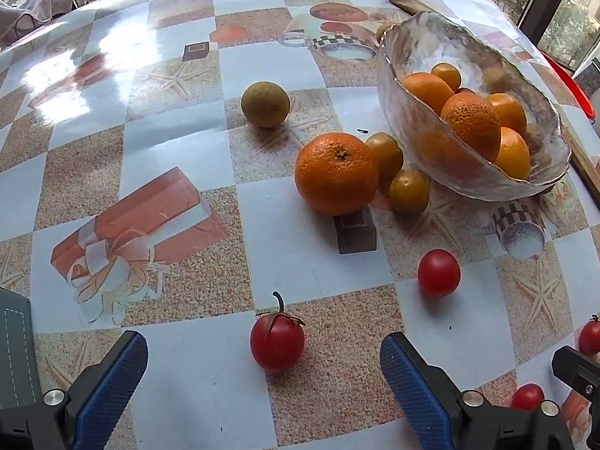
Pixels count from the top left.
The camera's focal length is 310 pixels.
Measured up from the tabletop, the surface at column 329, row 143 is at 1.2in.
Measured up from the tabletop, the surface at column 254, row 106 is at 0.7in.
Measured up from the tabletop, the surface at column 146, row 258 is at 0.0in.
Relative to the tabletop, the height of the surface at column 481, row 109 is 2.3in.
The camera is 5.3in above the tabletop.
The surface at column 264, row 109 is 0.6in above the tabletop.
